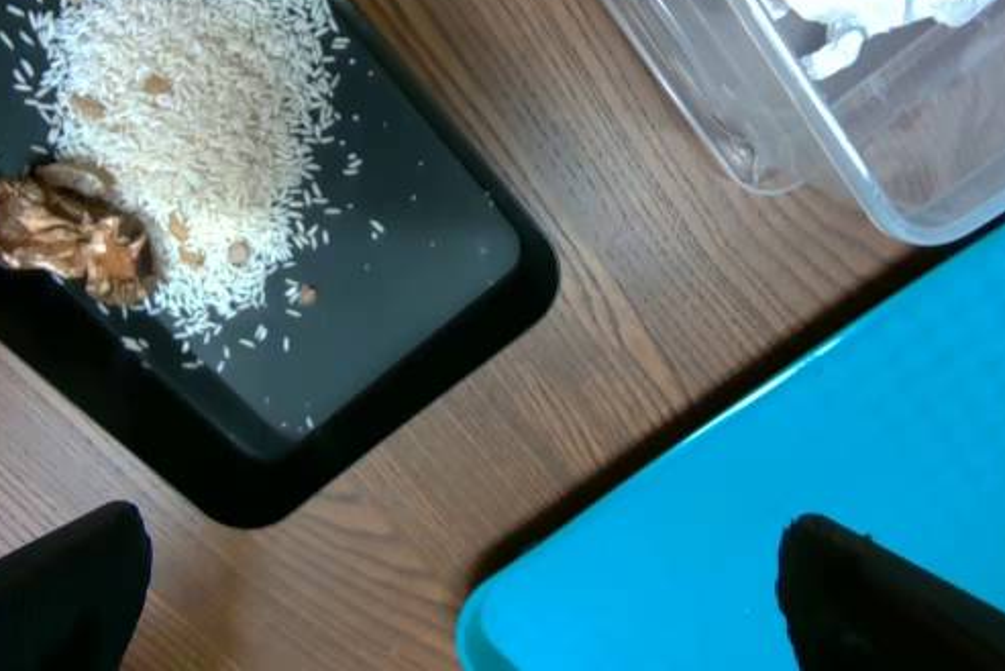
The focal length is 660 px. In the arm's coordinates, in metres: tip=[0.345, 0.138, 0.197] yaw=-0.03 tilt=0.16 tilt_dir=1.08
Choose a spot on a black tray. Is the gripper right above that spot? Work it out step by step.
Black tray: pixel (435, 292)
Spot straight below the gripper: (433, 239)
Error right in the image ≈ 0.001 m
Error up in the image ≈ -0.024 m
Image right, in the arm's axes = (cos(yaw), sin(yaw)) = (cos(-0.03), sin(-0.03)) = (1.000, -0.030)
Image up, in the arm's axes = (-sin(yaw), cos(yaw)) = (0.030, 1.000)
Move = error right × image right + error up × image up = 0.001 × (1.000, -0.030) + (-0.024) × (0.030, 1.000) = (0.000, -0.024) m
New position = tip + move = (0.345, 0.138) + (0.000, -0.024) = (0.345, 0.114) m
Length of the move = √(0.000² + (-0.024)²) = 0.024 m
Lined up (within 0.02 m)? 0.024 ≥ 0.02, so no
